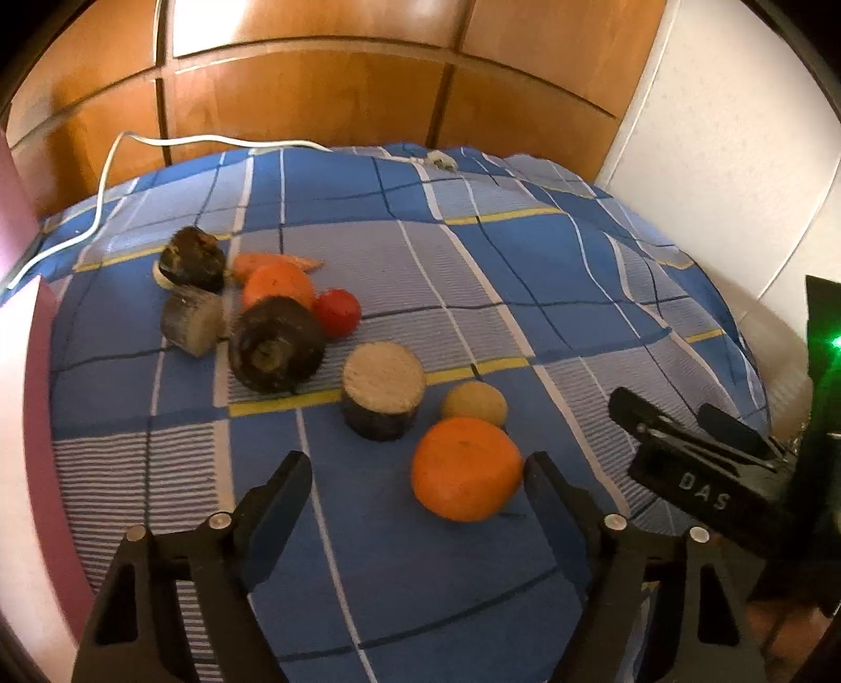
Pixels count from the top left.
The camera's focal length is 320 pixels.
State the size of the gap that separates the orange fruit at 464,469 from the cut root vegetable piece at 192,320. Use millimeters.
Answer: roughly 112 mm
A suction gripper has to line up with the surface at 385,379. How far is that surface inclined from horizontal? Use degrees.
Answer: roughly 5 degrees
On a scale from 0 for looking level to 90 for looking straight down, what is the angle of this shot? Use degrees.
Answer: roughly 47 degrees
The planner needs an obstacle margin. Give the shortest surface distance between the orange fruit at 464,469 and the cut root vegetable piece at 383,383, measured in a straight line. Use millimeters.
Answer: roughly 11 mm
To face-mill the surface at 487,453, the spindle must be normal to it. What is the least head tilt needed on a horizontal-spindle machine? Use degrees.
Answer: roughly 83 degrees
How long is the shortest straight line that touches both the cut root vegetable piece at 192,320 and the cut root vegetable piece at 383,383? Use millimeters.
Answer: roughly 73 mm
